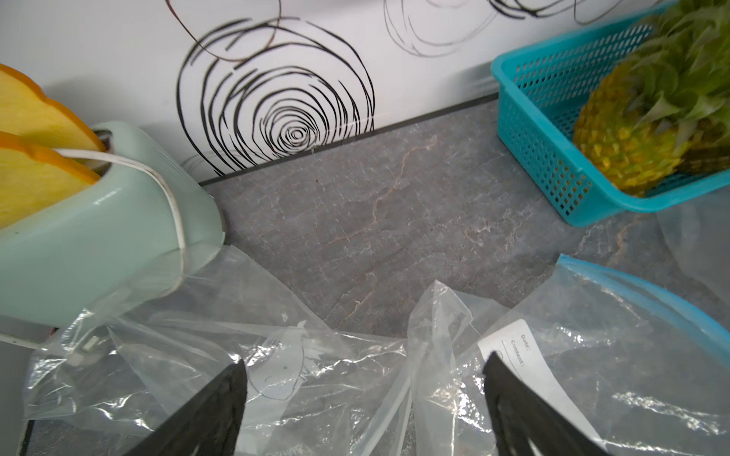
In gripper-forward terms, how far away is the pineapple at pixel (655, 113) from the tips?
Roughly 18.0 cm ahead of the tips.

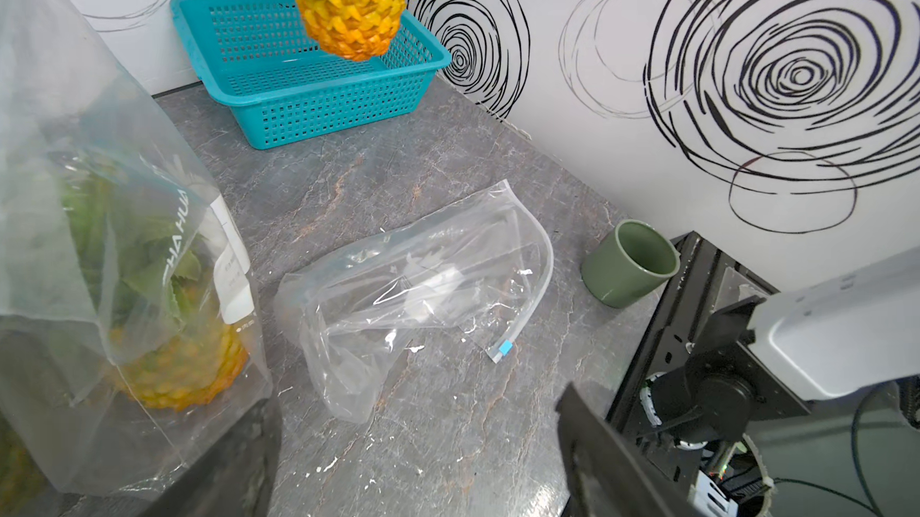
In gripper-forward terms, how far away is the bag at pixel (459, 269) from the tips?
Roughly 30.6 cm ahead of the tips.

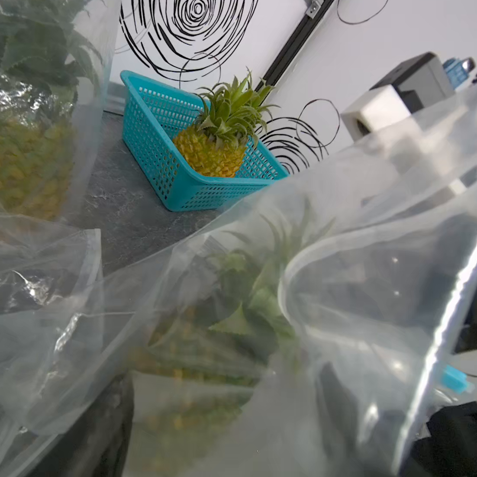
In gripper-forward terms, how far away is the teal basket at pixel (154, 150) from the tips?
Roughly 41.6 cm ahead of the tips.

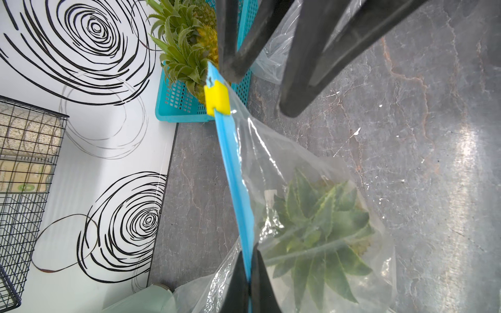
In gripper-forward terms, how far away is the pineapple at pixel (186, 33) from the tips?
Roughly 30.0 cm ahead of the tips.

